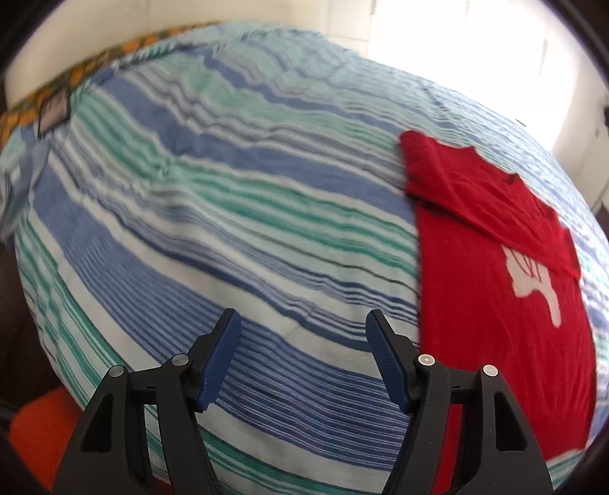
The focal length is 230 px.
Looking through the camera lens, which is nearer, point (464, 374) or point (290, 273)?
point (464, 374)

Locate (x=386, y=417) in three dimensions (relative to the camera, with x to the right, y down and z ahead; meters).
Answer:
(0.055, 0.108, 0.118)

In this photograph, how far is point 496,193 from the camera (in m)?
0.304

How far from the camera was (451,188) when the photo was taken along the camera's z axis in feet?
0.885

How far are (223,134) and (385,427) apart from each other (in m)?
0.393

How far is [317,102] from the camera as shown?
0.420m

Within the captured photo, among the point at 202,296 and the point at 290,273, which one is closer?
the point at 202,296

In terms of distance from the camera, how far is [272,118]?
1.165 feet

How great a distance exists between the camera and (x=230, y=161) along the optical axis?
27.9 centimetres

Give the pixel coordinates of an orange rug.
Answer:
(41, 437)

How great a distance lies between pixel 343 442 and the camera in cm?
10.6

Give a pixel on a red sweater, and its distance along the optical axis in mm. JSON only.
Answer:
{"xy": [491, 274], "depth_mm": 195}

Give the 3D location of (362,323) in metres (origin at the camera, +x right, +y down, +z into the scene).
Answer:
(0.044, 0.052, 0.163)

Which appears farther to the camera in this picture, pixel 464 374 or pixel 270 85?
pixel 270 85

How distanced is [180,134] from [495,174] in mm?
591

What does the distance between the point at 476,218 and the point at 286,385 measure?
29.9 cm

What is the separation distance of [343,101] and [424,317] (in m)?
0.482

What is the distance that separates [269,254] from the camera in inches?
7.71

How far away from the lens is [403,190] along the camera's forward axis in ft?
0.892
